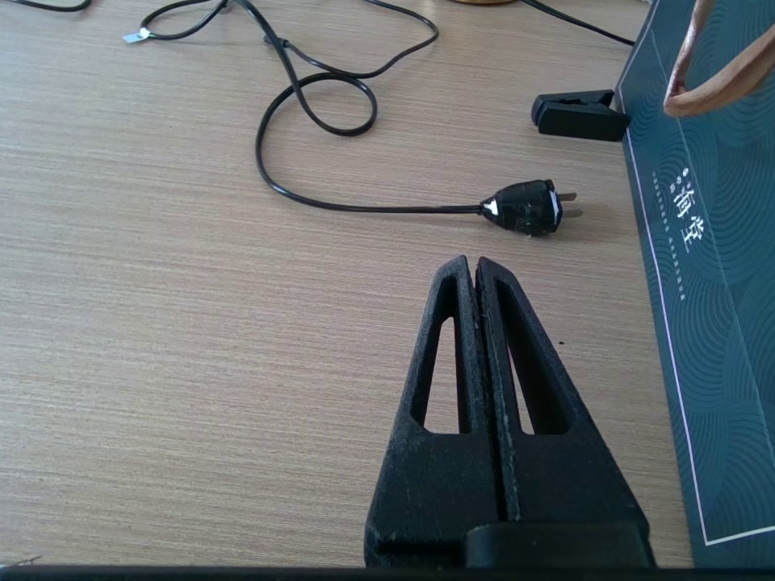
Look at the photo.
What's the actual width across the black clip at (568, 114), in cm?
Around 2.4cm across.
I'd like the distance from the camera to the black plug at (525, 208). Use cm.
I'd estimate 24.1cm.
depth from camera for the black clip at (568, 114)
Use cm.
Roughly 27.7cm.
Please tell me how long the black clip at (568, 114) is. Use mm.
Around 52mm, longest side.
